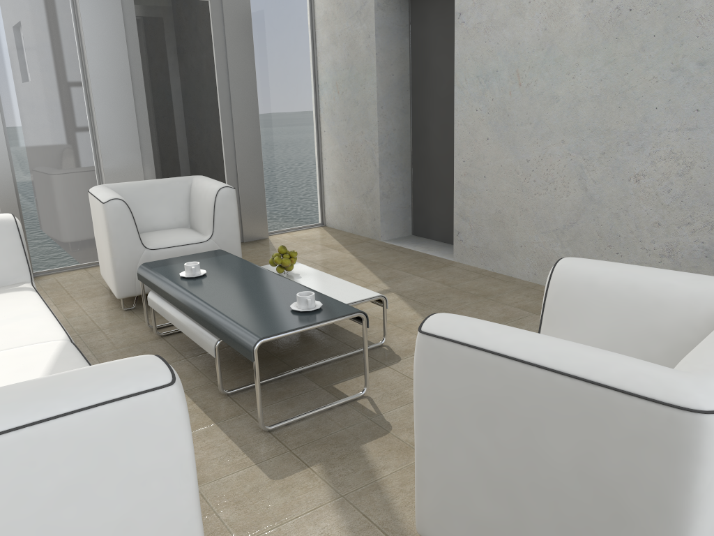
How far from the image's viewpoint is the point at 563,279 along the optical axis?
76.3 inches

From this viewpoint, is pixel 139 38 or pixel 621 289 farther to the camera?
pixel 139 38

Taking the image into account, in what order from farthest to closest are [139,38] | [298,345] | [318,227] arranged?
[318,227], [139,38], [298,345]

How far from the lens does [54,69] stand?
4.49 meters

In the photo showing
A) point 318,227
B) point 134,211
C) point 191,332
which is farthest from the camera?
point 318,227

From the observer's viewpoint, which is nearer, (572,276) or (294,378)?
(572,276)

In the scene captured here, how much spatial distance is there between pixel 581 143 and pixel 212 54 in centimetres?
306

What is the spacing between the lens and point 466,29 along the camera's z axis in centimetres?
413

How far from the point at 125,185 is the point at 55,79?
41.8 inches

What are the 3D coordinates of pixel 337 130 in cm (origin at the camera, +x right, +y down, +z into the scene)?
(-17, -125, 560)

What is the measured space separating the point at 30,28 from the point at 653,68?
4.05 meters

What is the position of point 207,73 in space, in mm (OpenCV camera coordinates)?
(-1223, -1588, 5058)

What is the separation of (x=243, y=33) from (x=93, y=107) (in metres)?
1.38

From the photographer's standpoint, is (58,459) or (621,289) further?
(621,289)

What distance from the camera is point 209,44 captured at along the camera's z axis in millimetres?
5022

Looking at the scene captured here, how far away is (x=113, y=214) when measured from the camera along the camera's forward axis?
144 inches

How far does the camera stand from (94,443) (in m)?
1.20

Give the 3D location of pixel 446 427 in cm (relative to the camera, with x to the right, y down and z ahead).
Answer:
(22, 39, 150)

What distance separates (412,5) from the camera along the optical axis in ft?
16.4

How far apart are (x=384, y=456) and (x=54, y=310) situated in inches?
104

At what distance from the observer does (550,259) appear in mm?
3917

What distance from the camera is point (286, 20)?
215 inches

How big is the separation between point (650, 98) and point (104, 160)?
3.75 m
